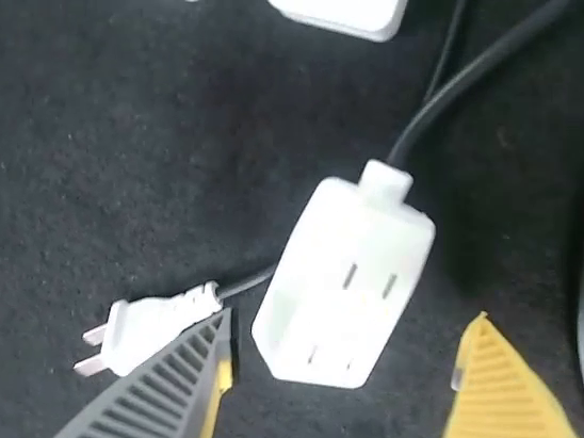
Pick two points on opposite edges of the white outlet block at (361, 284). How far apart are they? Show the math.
Real size ≈ 3.2 cm
Edges: (285, 249), (405, 305)
Size in the image = √((405 − 285)² + (305 − 249)²) = 132 px
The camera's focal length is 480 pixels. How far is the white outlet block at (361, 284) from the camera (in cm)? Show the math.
Distance = focal length × real size ÷ size in the image = 480 × 3.2 ÷ 132 = 11.6 cm
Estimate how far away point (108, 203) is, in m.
0.16
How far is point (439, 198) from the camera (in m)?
0.13
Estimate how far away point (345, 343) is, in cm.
11.8
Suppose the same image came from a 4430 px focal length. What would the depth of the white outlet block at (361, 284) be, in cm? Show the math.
Distance = focal length × real size ÷ size in the image = 4430 × 3.2 ÷ 132 = 107.4 cm
